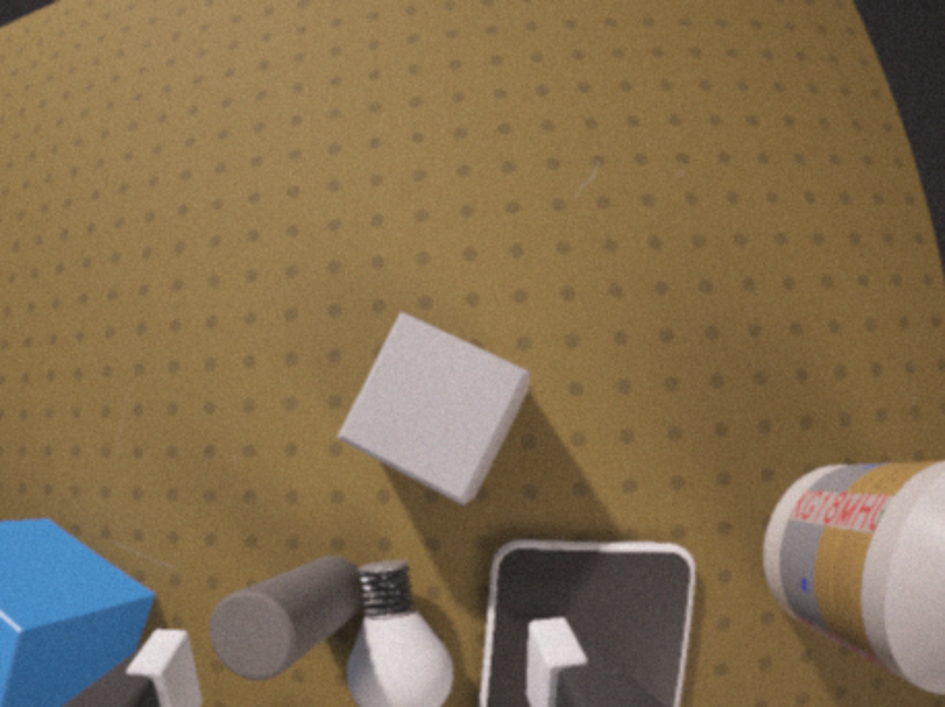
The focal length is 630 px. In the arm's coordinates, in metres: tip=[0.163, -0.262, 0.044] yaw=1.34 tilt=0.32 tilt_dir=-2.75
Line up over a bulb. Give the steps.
Bulb: pixel (395, 652)
Going straight down, the gripper lands at: (437, 577)
Error right in the picture: about -0.009 m
Error up in the picture: about -0.019 m
Picture right, in the arm's axes = (cos(yaw), sin(yaw)) = (cos(1.34), sin(1.34)) = (0.229, 0.973)
Picture up, in the arm's axes = (-sin(yaw), cos(yaw)) = (-0.973, 0.229)
Move = error right * picture right + error up * picture up = -0.009 * (0.229, 0.973) + (-0.019) * (-0.973, 0.229) = (0.016, -0.013) m
Goal = tip + move = (0.163, -0.262) + (0.016, -0.013) = (0.179, -0.275) m
Length of the move = sqrt(0.016^2 + (-0.013)^2) = 0.021 m
Lined up before moving (within 0.02 m)? 0.021 >= 0.02, so no
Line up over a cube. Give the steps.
Cube: pixel (435, 408)
Going straight down, the gripper lands at: (437, 577)
Error right in the picture: about 0.008 m
Error up in the picture: about 0.054 m
Picture right, in the arm's axes = (cos(yaw), sin(yaw)) = (cos(1.34), sin(1.34)) = (0.229, 0.973)
Picture up, in the arm's axes = (-sin(yaw), cos(yaw)) = (-0.973, 0.229)
Move = error right * picture right + error up * picture up = 0.008 * (0.229, 0.973) + 0.054 * (-0.973, 0.229) = (-0.051, 0.020) m
Goal = tip + move = (0.163, -0.262) + (-0.051, 0.020) = (0.112, -0.242) m
Length of the move = sqrt((-0.051)^2 + 0.020^2) = 0.055 m
Lined up before moving (within 0.02 m)? 0.055 >= 0.02, so no
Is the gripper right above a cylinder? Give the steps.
Cylinder: pixel (284, 617)
Going straight down, the gripper lands at: (437, 577)
Error right in the picture: about -0.027 m
Error up in the picture: about 0.002 m
Picture right, in the arm's axes = (cos(yaw), sin(yaw)) = (cos(1.34), sin(1.34)) = (0.229, 0.973)
Picture up, in the arm's axes = (-sin(yaw), cos(yaw)) = (-0.973, 0.229)
Move = error right * picture right + error up * picture up = -0.027 * (0.229, 0.973) + 0.002 * (-0.973, 0.229) = (-0.008, -0.026) m
Goal = tip + move = (0.163, -0.262) + (-0.008, -0.026) = (0.155, -0.288) m
Length of the move = sqrt((-0.008)^2 + (-0.026)^2) = 0.027 m
Lined up (within 0.02 m)? 0.027 >= 0.02, so no
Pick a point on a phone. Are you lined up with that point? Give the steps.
Phone: pixel (600, 604)
Going straight down, the gripper lands at: (437, 577)
Error right in the picture: about 0.055 m
Error up in the picture: about -0.012 m
Picture right, in the arm's axes = (cos(yaw), sin(yaw)) = (cos(1.34), sin(1.34)) = (0.229, 0.973)
Picture up, in the arm's axes = (-sin(yaw), cos(yaw)) = (-0.973, 0.229)
Move = error right * picture right + error up * picture up = 0.055 * (0.229, 0.973) + (-0.012) * (-0.973, 0.229) = (0.024, 0.051) m
Goal = tip + move = (0.163, -0.262) + (0.024, 0.051) = (0.187, -0.211) m
Length of the move = sqrt(0.024^2 + 0.051^2) = 0.056 m
Lined up (within 0.02 m)? 0.056 >= 0.02, so no
